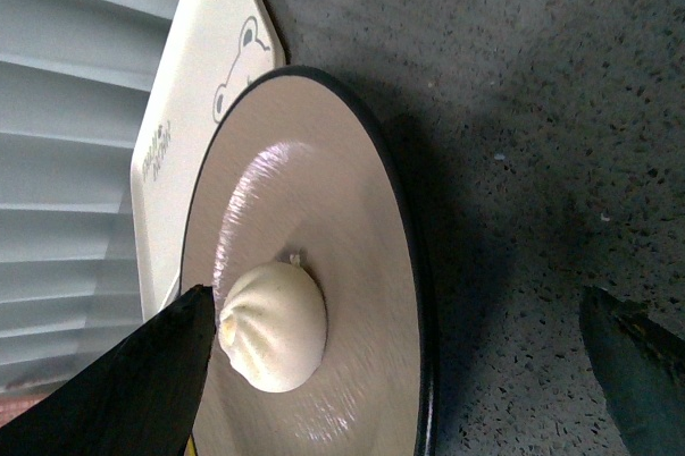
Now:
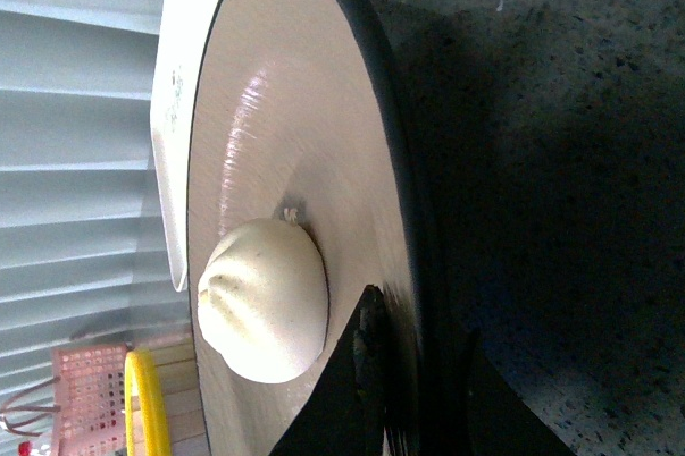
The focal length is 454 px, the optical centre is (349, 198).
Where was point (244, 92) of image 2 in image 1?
[253, 161]
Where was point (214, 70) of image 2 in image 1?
[226, 143]
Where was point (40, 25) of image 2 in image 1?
[36, 75]
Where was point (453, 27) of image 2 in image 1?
[411, 133]
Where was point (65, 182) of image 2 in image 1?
[33, 221]
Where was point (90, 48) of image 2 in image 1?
[80, 98]
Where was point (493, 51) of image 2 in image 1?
[436, 153]
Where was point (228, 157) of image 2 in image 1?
[230, 211]
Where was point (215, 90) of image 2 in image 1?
[225, 157]
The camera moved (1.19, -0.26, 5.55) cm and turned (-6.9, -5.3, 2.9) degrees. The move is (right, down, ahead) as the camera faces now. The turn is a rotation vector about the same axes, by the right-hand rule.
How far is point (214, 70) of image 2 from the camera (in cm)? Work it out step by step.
In image 1: (226, 143)
Lens distortion: small
With the camera's turn undone = (226, 143) rotated by (6.9, 5.3, -2.9) degrees = (264, 93)
Parallax in x = 264 - 214 = 50 px
Pixels from centre = 264 - 349 = -85 px
Depth = (focal length * move right - pixels from centre * move ahead) / parallax = (454 * 1.19 - (-85) * 5.55) / 50 = (540.26 - (-471.75)) / 50 = 1012.01 / 50 = 20.2 cm
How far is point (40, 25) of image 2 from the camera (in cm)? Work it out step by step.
In image 1: (36, 75)
Lens distortion: small
With the camera's turn undone = (36, 75) rotated by (6.9, 5.3, -2.9) degrees = (77, 38)
Parallax in x = 77 - 40 = 37 px
Pixels from centre = 77 - 349 = -272 px
Depth = (focal length * move right - pixels from centre * move ahead) / parallax = (454 * 1.19 - (-272) * 5.55) / 37 = (540.26 - (-1509.6)) / 37 = 2049.86 / 37 = 55.4 cm
